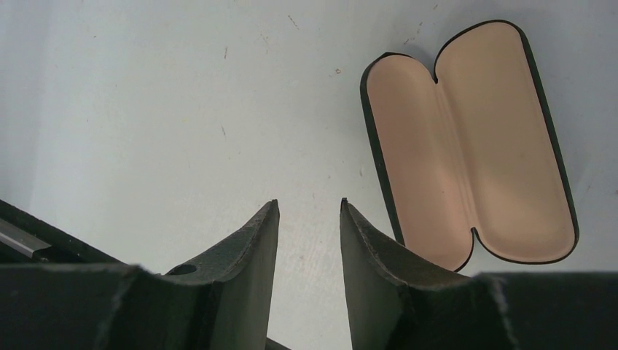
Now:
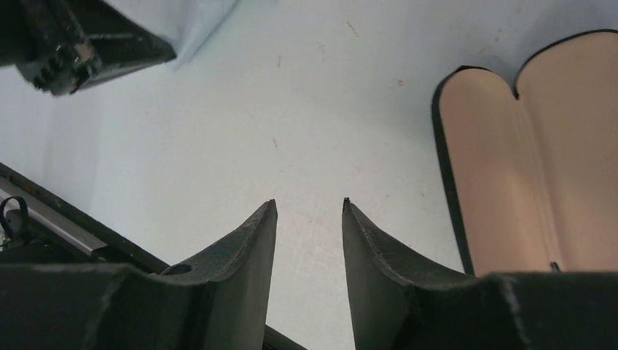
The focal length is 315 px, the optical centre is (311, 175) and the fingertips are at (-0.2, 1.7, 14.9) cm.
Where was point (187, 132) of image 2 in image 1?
[135, 123]
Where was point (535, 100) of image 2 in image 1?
[451, 85]
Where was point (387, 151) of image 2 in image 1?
[327, 135]
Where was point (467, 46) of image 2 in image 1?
[394, 37]
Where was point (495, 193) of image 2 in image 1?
[421, 169]
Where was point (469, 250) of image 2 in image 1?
[399, 223]
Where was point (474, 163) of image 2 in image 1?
[400, 140]
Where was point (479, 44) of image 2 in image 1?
[403, 36]
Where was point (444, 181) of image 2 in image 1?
[375, 160]
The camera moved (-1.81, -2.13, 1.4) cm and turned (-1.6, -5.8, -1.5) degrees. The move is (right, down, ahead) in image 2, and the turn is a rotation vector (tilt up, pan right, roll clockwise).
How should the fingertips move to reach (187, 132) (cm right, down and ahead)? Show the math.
In image 1: (135, 123)
Lens distortion: small
Corrected for the turn = (135, 123) rotated by (1.6, 5.8, 1.5) degrees = (175, 113)
Disparity in y = 113 - 132 = -19 px
Pixels from centre = 113 - 175 = -62 px
Depth = (focal length × move down - pixels from centre × move ahead) / disparity = (315 × (-2.13) - (-62) × 1.4) / (-19) = (-670.95 - (-86.8)) / (-19) = -584.15 / (-19) = 30.7 cm
Right of the camera = (x - centre x) × depth / focal length = (187 - 311) × 30.7 / 315 = -12.1 cm
Down from the camera = (y - centre y) × depth / focal length = (132 - 175) × 30.7 / 315 = -4.2 cm
Offset = (right, down, depth) - fingertips = (-12.1, -4.2, 30.7) - (-0.2, 1.7, 14.9) = (-11.9, -5.9, 15.8) cm
Between the fingers? no
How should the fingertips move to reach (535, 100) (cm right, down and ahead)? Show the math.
In image 1: (451, 85)
Lens distortion: small
Corrected for the turn = (451, 85) rotated by (1.6, 5.8, 1.5) degrees = (495, 75)
Disparity in x = 495 - 535 = -40 px
Pixels from centre = 495 - 311 = 184 px
Depth = (focal length × move right - pixels from centre × move ahead) / disparity = (315 × (-1.81) - 184 × 1.4) / (-40) = (-570.15 - 257.6) / (-40) = -827.75 / (-40) = 20.7 cm
Right of the camera ≈ 14.9 cm
Down from the camera ≈ -4.9 cm
Offset = (right, down, depth) - fingertips = (14.9, -4.9, 20.7) - (-0.2, 1.7, 14.9) = (15.1, -6.6, 5.8) cm
Between the fingers? no
